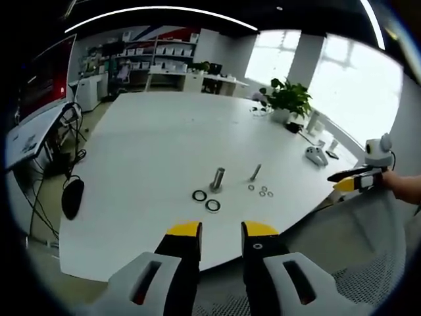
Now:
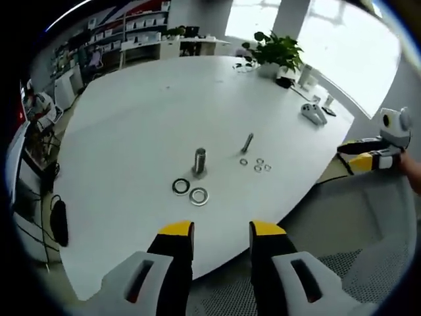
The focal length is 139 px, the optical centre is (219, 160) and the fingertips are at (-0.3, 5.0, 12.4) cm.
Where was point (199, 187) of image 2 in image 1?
[214, 199]
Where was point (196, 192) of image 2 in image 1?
[211, 202]
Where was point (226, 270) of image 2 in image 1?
[227, 271]
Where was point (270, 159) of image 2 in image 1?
[273, 188]
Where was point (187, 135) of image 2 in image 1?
[207, 159]
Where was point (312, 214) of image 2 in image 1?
[306, 234]
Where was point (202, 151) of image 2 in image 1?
[222, 170]
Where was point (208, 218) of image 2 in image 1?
[218, 223]
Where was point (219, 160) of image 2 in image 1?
[231, 183]
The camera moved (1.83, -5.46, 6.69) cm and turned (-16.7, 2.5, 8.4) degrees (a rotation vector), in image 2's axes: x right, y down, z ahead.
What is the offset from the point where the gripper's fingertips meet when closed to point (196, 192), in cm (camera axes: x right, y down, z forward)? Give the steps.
In image 1: (211, 202)
Lens distortion: small
Corrected for the turn = (211, 202) rotated by (16.7, -2.5, -8.4) degrees = (208, 162)
Parallax in y = 162 - 192 = -30 px
Pixels from centre = 162 - 160 = 2 px
Depth = (focal length · move down - pixels from centre · move ahead) / parallax = (139 · (-5.46) - 2 · 6.69) / (-30) = (-758.94 - 13.38) / (-30) = -772.32 / (-30) = 25.7 cm
Right of the camera = (x - centre x) · depth / focal length = (196 - 219) · 25.7 / 139 = -4.3 cm
Down from the camera = (y - centre y) · depth / focal length = (192 - 160) · 25.7 / 139 = 5.9 cm
Offset = (right, down, depth) - fingertips = (-4.3, 5.9, 25.7) - (-0.3, 5.0, 12.4) = (-4.0, 0.9, 13.3) cm
Between the fingers? no
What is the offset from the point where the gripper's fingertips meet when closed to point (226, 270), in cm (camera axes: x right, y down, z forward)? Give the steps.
In image 1: (227, 271)
Lens distortion: too large to triangulate
Estimated depth ≈ 18.3 cm
Right of the camera ≈ 1.3 cm
Down from the camera ≈ 18.7 cm
Offset = (right, down, depth) - fingertips = (1.3, 18.7, 18.3) - (-0.3, 5.0, 12.4) = (1.6, 13.7, 5.9) cm
Between the fingers? no
